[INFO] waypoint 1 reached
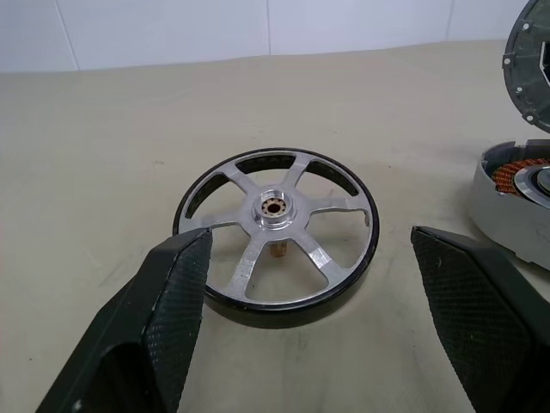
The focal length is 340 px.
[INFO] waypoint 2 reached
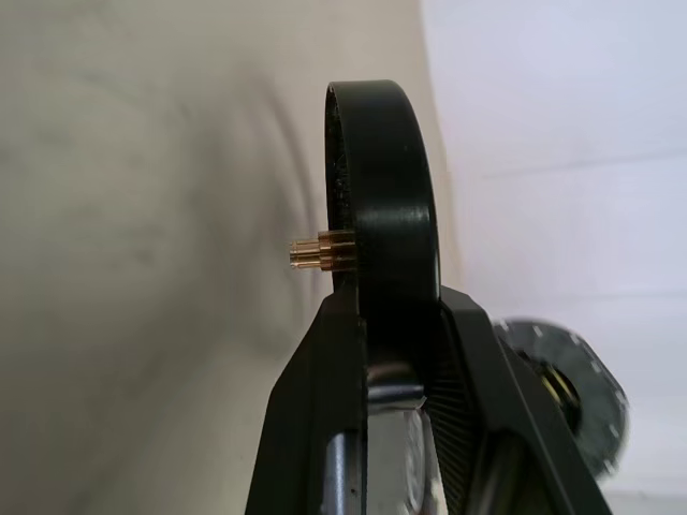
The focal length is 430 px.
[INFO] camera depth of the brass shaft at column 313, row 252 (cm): 10.1
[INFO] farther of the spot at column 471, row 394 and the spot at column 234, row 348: spot at column 234, row 348
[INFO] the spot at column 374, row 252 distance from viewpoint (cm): 7.3
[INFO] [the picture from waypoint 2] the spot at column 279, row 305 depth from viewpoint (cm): 14.8
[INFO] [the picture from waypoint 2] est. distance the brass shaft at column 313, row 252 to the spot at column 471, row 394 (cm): 5.2
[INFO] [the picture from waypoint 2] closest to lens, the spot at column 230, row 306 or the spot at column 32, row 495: spot at column 32, row 495
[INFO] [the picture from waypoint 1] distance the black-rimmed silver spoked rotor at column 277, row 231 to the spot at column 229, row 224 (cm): 2.0
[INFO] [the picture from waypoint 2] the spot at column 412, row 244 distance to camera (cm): 7.3
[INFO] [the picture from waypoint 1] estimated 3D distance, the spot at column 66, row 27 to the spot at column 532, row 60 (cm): 66.5
